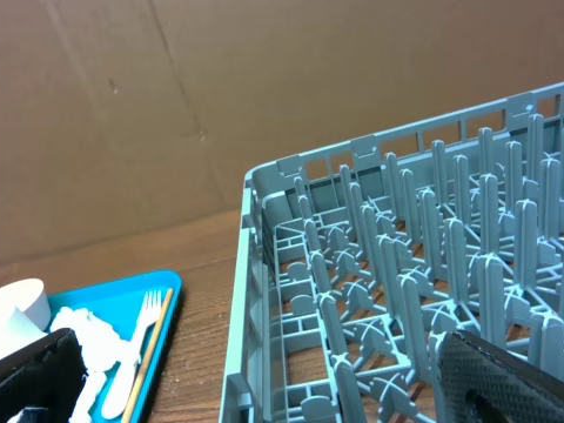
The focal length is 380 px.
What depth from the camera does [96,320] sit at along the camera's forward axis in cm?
42.3

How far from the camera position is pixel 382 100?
565mm

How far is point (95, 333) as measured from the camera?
40.2 centimetres

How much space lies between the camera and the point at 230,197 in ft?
2.090

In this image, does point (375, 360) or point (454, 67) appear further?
point (454, 67)

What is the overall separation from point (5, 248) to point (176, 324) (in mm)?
497

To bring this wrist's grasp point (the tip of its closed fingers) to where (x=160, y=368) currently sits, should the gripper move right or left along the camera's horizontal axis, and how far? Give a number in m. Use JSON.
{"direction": "left", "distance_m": 0.111}

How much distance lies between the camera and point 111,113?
576 millimetres

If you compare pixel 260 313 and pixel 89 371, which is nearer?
pixel 260 313

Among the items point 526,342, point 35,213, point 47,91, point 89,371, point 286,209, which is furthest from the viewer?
point 35,213

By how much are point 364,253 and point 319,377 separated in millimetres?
157

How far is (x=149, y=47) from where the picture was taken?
1.750 ft

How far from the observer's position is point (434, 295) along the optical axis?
333 millimetres

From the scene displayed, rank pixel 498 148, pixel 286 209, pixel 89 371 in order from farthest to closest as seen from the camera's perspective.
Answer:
pixel 286 209, pixel 498 148, pixel 89 371

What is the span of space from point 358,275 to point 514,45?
0.404m

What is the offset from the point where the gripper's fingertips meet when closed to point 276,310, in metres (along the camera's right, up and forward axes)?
(0.000, -0.058, 0.260)

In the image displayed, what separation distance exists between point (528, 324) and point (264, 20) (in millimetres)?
462

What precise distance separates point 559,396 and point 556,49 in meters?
0.627

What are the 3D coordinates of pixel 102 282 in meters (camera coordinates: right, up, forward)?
(-0.261, -0.103, 0.540)

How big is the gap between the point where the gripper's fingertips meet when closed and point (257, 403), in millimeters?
132

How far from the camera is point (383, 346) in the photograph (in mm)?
290

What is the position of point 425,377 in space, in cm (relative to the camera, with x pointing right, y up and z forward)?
(9.8, -11.4, 26.6)

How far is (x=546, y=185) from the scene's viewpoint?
339mm

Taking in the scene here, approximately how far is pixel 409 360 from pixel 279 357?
9.7 cm

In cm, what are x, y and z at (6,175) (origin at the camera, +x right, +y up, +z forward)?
(-47.2, 6.1, 62.3)

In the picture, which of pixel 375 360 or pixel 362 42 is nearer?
pixel 375 360

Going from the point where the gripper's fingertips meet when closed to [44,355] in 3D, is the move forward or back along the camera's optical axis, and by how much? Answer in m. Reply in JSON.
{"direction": "back", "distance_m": 0.018}
